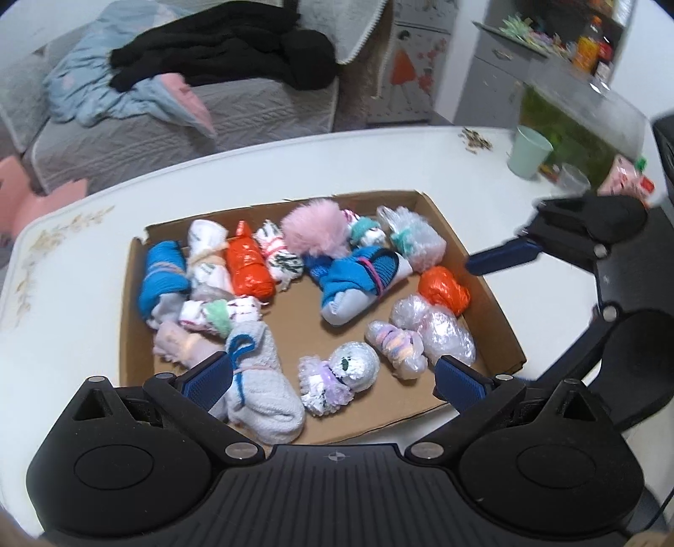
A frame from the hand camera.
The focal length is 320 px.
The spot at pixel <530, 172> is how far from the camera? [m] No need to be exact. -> 0.47 metres
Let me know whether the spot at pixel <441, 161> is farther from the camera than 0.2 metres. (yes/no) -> yes
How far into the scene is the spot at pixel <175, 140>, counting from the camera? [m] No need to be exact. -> 0.87 metres
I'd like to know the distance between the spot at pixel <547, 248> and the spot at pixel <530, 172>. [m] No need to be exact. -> 0.44 metres
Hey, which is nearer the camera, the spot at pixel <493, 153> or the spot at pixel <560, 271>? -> the spot at pixel <560, 271>
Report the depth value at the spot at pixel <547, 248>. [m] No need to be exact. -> 0.15 metres
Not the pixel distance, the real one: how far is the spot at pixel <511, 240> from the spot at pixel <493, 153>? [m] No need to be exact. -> 0.47 metres
